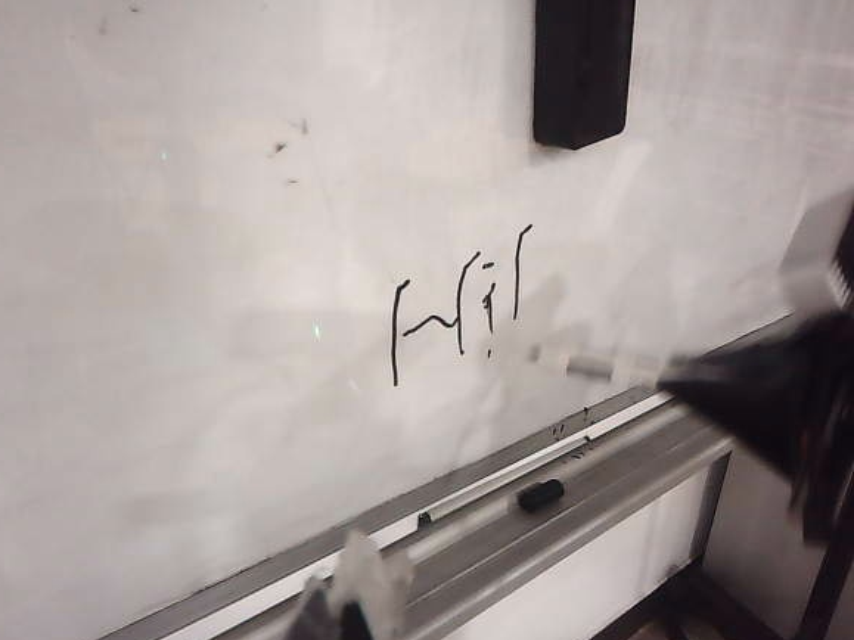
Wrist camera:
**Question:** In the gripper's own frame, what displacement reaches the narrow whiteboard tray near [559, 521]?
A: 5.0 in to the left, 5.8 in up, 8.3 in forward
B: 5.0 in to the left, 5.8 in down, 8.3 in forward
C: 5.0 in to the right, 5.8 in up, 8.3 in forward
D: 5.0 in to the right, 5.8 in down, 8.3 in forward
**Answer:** D

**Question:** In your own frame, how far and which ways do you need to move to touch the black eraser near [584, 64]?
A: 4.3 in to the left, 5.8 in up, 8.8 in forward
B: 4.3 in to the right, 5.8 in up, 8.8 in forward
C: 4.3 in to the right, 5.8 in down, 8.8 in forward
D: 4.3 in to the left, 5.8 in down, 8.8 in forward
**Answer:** B

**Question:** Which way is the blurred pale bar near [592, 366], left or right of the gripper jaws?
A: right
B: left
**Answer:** A

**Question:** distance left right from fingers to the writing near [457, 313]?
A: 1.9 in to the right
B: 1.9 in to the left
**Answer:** A

